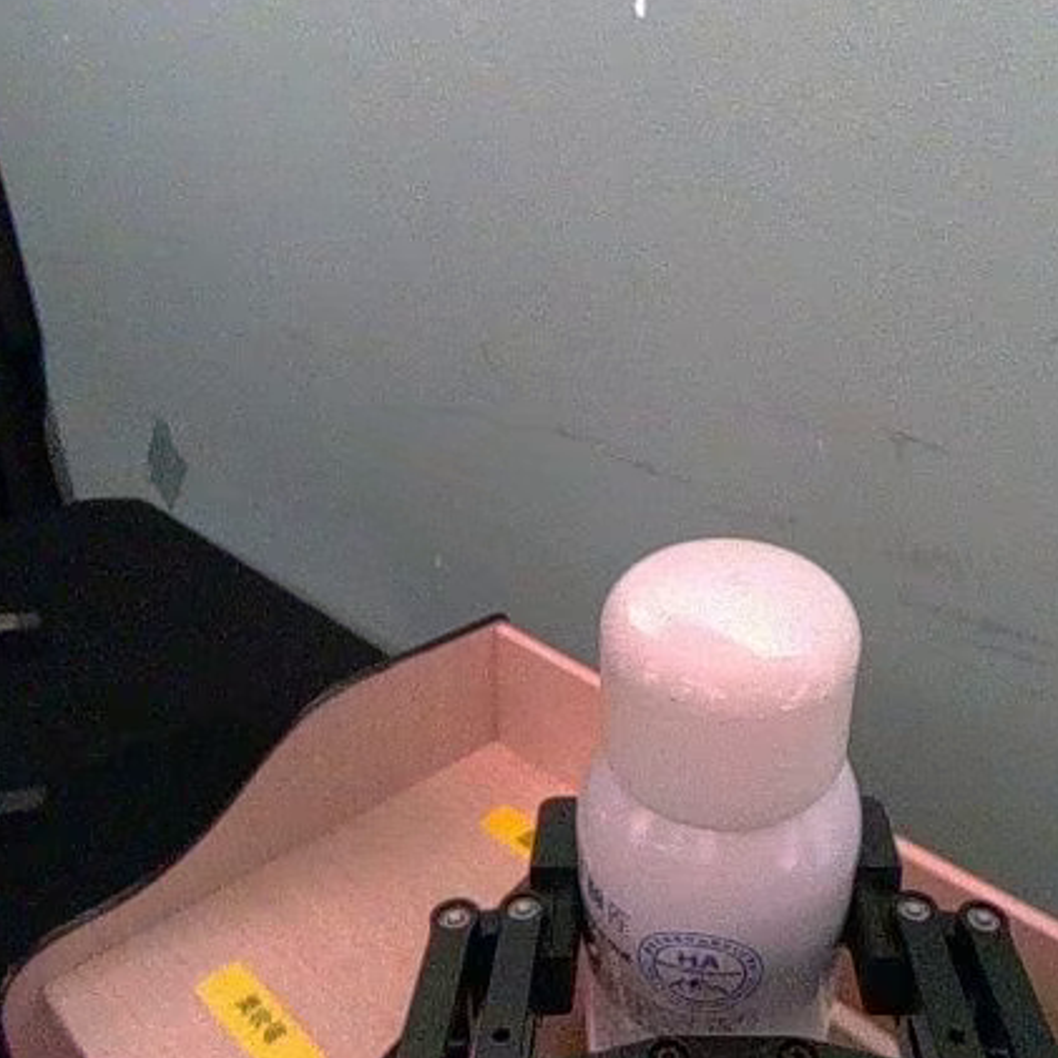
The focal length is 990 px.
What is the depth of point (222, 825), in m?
0.315
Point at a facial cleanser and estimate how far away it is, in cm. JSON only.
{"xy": [717, 760], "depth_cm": 11.9}
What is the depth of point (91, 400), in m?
0.831
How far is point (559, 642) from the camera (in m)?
0.514
